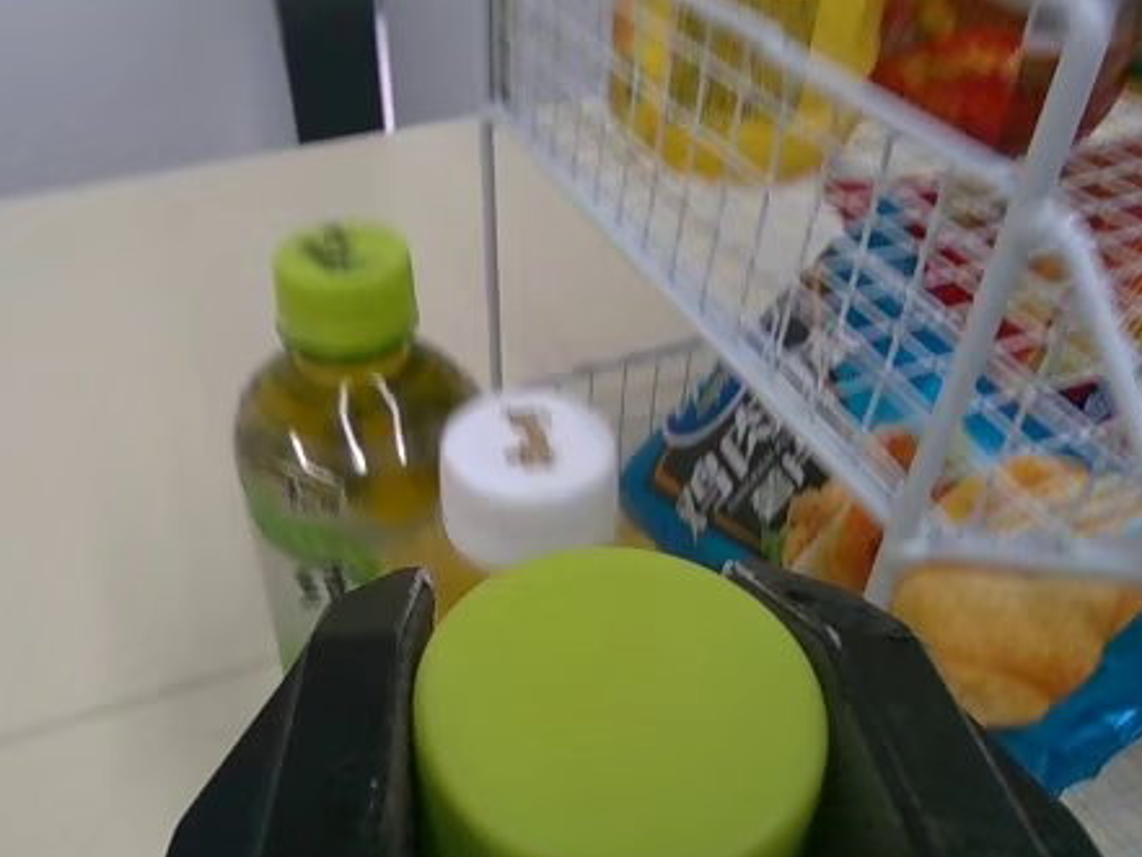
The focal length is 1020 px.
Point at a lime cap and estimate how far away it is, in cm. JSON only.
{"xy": [343, 275], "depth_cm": 21.3}
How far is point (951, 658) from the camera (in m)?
0.226
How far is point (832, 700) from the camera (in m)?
0.073
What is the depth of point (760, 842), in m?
0.066
